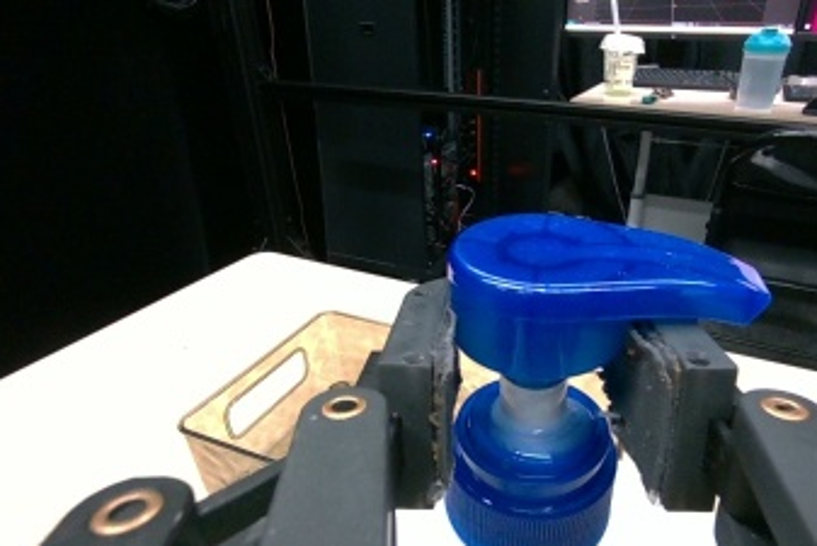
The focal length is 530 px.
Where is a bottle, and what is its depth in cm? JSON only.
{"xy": [767, 47], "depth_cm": 106.3}
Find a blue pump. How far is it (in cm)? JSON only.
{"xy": [520, 505], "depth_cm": 8.5}
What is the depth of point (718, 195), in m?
1.120
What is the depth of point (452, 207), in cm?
210.8
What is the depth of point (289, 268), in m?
0.704
